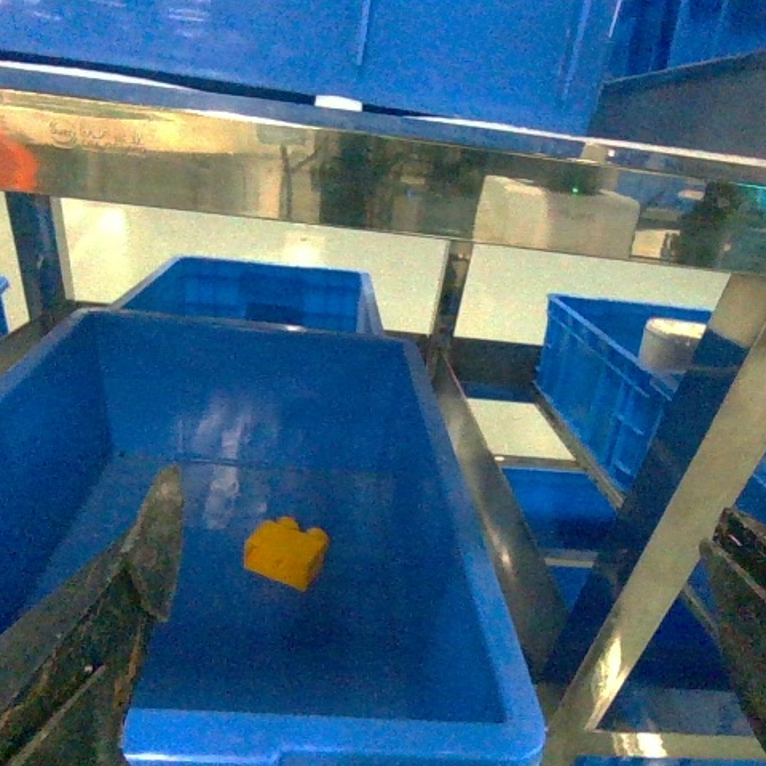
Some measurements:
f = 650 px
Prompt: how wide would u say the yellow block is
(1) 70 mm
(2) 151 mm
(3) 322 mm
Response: 1

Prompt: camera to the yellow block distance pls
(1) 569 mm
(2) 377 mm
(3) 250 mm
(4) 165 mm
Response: 1

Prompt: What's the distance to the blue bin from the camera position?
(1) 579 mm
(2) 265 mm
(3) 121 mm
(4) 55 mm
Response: 2

